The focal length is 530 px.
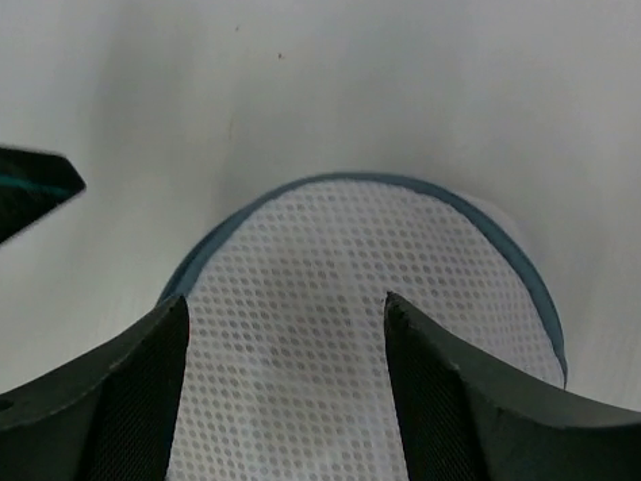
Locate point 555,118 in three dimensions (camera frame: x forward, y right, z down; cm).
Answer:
(25.3, 11.0, -5.8)

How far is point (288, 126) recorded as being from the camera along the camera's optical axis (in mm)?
275

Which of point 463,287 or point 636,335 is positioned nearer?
point 463,287

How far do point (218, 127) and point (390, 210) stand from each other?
128mm

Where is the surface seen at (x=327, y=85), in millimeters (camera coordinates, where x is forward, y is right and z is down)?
(271, 4, -80)

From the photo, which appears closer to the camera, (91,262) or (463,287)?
(463,287)

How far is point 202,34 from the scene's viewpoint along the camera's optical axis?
28.2 cm

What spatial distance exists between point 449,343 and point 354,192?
0.096m

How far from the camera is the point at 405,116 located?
0.869 feet

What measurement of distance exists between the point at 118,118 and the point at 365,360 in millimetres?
201

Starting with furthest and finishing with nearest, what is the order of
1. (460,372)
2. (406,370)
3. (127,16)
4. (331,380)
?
(127,16) → (331,380) → (406,370) → (460,372)

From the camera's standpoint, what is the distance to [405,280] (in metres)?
0.191

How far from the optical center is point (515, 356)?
20.1 centimetres

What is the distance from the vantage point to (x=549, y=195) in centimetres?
25.4

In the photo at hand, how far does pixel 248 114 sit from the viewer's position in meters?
0.279

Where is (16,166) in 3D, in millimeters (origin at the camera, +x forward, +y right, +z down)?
(145, -87, -21)

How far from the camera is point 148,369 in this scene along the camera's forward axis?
0.104 metres

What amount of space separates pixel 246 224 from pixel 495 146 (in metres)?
0.135

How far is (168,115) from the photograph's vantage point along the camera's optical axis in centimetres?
28.6

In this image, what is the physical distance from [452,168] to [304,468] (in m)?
0.156

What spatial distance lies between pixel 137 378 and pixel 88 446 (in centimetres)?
2.3

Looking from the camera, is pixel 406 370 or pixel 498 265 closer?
pixel 406 370

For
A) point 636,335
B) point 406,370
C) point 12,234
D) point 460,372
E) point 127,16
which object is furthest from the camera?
point 127,16
